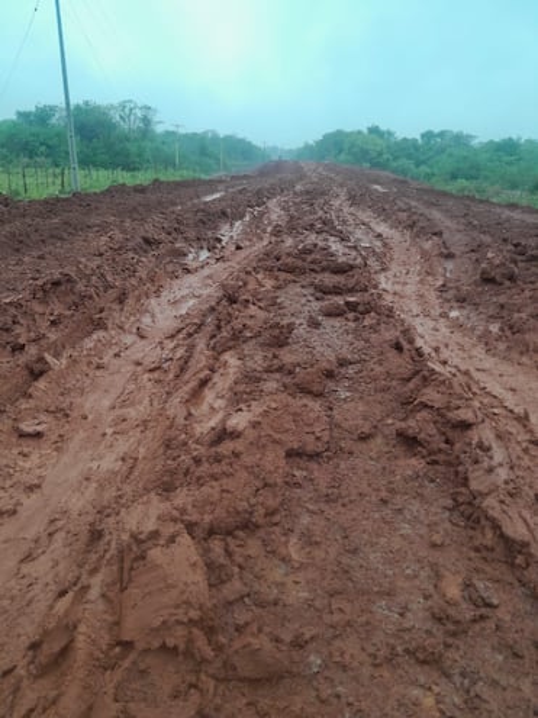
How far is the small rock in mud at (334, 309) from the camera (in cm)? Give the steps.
Opposite edges: (319, 309), (346, 309)
True size ≈ 30.8 cm
Size in the image = 346 - 319 = 27 px
Focal length ≈ 500 px
Distance from the camera = focal length × true size / size in the image = 500 × 30.8 / 27 = 570.4 cm
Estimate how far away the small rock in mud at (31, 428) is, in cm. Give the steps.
Opposite edges: (16, 429), (45, 429)
True size ≈ 22.4 cm
Size in the image = 45 - 16 = 29 px
Distance from the camera = focal length × true size / size in the image = 500 × 22.4 / 29 = 386.2 cm
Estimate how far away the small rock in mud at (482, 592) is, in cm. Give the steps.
Opposite edges: (467, 594), (497, 594)
True size ≈ 14.2 cm
Size in the image = 497 - 467 = 30 px
Distance from the camera = focal length × true size / size in the image = 500 × 14.2 / 30 = 236.7 cm
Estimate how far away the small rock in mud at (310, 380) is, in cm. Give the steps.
Opposite edges: (293, 382), (326, 382)
True size ≈ 27.8 cm
Size in the image = 326 - 293 = 33 px
Distance from the camera = focal length × true size / size in the image = 500 × 27.8 / 33 = 421.2 cm
